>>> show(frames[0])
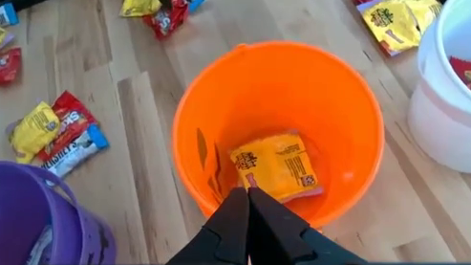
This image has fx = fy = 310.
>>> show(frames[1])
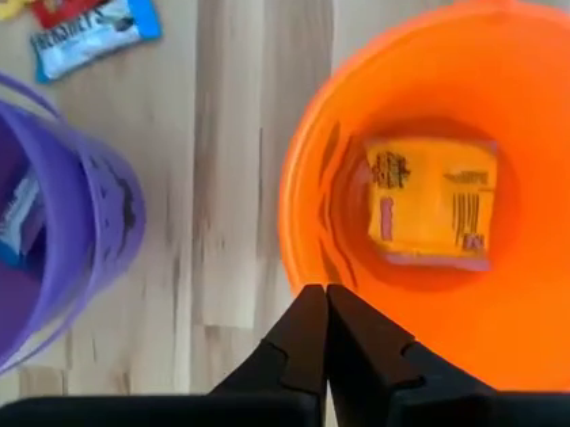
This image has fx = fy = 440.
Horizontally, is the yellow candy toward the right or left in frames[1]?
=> Right
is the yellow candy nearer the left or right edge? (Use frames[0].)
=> Left
